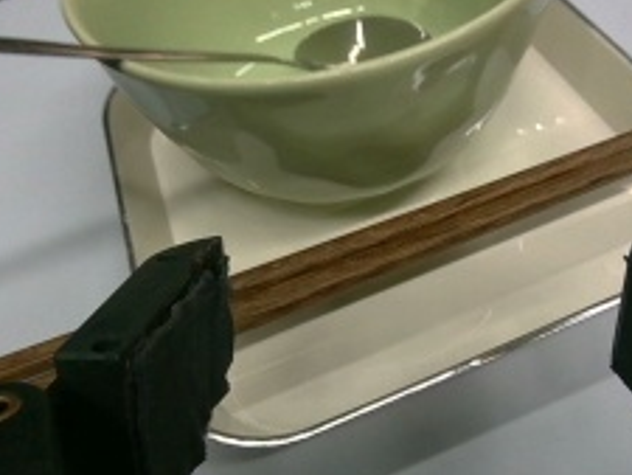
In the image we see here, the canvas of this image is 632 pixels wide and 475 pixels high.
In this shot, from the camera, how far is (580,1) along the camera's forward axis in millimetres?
220

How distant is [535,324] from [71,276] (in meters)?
0.13

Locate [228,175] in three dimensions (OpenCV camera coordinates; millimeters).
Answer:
(-21, -15, 156)

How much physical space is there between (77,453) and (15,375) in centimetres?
7.7

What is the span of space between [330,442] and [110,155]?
10.6 cm

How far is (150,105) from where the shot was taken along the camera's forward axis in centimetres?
13.7

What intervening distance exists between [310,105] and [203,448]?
0.217ft

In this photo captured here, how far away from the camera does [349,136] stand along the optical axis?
13.0 centimetres

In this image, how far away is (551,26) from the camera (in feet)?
0.64

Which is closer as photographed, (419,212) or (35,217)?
(419,212)

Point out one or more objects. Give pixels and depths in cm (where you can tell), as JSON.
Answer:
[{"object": "white square plate", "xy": [616, 206], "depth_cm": 16.2}, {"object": "pale green bowl", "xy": [313, 119], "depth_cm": 12.3}, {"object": "metal spoon", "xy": [51, 49]}]

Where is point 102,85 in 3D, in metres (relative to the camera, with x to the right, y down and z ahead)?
(-0.081, -0.058, 0.243)

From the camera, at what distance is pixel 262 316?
5.49 inches

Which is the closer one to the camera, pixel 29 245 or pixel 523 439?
pixel 523 439

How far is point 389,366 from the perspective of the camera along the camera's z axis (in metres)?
0.15

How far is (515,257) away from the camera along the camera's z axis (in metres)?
0.16

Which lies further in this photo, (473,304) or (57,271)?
(57,271)

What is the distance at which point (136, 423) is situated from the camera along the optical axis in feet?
0.22
